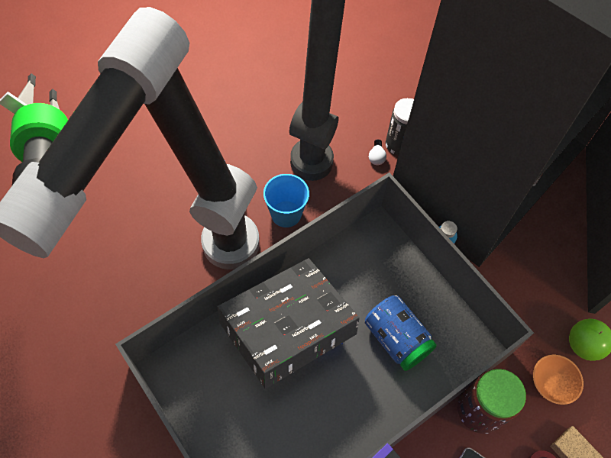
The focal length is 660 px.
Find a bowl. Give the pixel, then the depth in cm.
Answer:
[557,379], 123.6 cm

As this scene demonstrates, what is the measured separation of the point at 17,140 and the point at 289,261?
557 mm

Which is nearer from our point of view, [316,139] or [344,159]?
[316,139]

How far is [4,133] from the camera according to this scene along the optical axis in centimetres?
145.7

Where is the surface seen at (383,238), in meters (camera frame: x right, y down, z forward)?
(0.161, 0.020, 1.362)

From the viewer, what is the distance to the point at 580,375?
121.6cm

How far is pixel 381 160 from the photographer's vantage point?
142.0 cm

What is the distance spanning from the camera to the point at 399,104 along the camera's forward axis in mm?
1361

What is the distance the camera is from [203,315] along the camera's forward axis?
1.256m

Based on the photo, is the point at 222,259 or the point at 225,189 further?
the point at 222,259

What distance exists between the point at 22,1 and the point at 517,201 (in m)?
1.285

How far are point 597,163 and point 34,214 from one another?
1.107m

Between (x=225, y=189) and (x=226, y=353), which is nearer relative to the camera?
(x=225, y=189)

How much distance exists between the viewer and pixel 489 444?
1.183 meters

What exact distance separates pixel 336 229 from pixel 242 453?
464 millimetres

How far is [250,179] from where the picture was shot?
1176 mm

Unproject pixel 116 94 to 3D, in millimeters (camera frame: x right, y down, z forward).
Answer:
(-247, -176, 868)

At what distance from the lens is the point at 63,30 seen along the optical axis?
1598 millimetres

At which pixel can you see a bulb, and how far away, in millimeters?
[377,153], 1415 millimeters

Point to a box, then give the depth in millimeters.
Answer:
[287, 321], 1147 millimeters

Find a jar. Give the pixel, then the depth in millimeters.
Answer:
[399,332], 1187 millimeters
